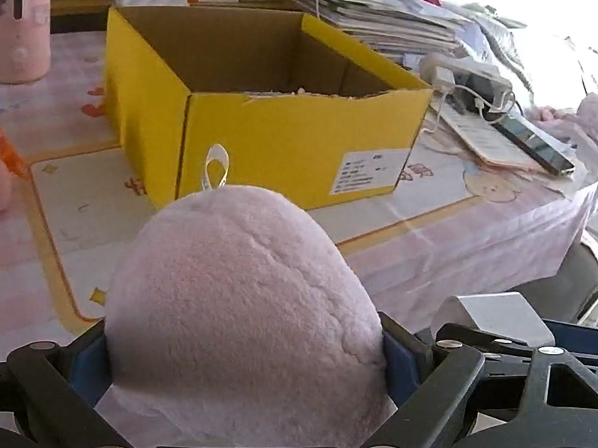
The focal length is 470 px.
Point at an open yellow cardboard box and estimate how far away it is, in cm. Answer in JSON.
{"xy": [297, 127], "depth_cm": 34.1}
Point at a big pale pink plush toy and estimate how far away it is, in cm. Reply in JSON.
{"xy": [241, 309], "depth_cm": 10.8}
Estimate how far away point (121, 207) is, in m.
0.37
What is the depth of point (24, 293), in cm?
27.9
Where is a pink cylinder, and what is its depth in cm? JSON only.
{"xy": [20, 15], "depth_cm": 45.8}
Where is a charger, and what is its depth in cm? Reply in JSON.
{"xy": [444, 79], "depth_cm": 68.5}
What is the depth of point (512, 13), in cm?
165.1
